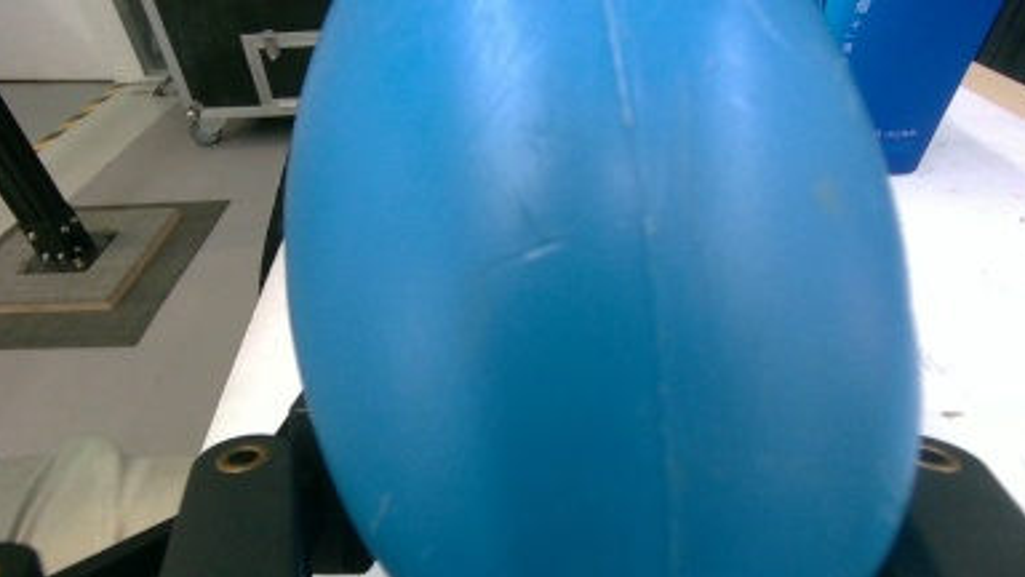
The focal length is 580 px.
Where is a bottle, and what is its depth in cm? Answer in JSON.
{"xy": [601, 289], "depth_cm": 5.3}
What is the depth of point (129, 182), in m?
1.785
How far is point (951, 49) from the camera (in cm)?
30.8
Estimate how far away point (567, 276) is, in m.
0.053
